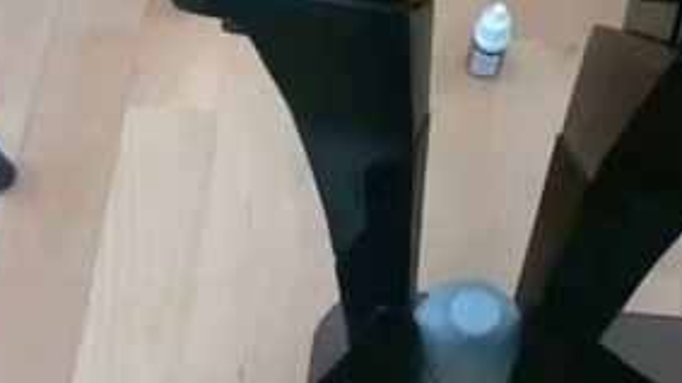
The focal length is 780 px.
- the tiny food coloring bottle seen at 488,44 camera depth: 39.0 cm
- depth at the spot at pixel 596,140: 11.1 cm
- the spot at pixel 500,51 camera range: 39.8 cm
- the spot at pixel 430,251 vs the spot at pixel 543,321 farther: The spot at pixel 430,251
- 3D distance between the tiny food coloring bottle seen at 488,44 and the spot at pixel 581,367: 32.6 cm
